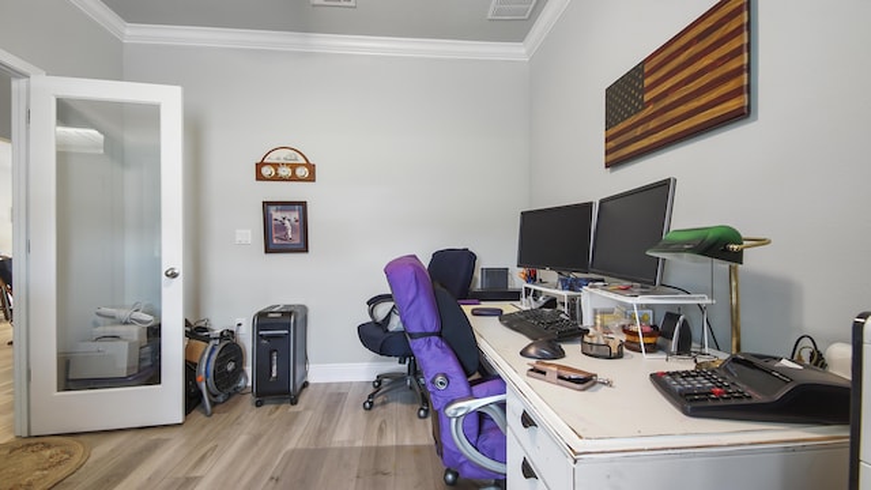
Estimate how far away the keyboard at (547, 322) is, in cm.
132.8
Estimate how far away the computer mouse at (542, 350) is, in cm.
102.0
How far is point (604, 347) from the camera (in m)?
1.031
